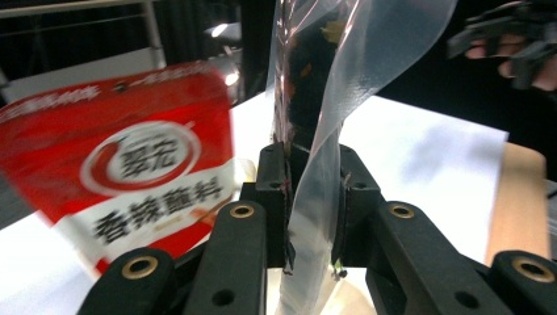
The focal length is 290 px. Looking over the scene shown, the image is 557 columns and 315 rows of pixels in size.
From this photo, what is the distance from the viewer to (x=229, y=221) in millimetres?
70

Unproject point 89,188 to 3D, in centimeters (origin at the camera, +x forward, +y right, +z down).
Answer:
(21.9, -14.5, 2.4)

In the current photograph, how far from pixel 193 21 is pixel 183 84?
240.0 centimetres

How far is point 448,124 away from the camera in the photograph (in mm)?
593

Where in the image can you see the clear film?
(315, 99)

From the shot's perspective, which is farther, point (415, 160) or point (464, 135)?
point (464, 135)

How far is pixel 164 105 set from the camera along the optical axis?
222 millimetres

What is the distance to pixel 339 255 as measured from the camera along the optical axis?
0.084 metres

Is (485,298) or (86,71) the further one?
(86,71)

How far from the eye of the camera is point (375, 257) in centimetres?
7.7

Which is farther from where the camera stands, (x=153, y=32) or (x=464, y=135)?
(x=153, y=32)

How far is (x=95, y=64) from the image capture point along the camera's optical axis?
5.078 feet

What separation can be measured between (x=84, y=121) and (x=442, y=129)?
60.1 cm

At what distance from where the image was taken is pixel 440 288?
49mm

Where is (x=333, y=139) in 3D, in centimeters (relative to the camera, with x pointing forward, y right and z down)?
(7.6, 1.5, -0.5)

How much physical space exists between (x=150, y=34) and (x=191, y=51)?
31.65 inches

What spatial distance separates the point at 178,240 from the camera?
283 mm

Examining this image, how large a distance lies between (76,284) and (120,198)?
141 millimetres
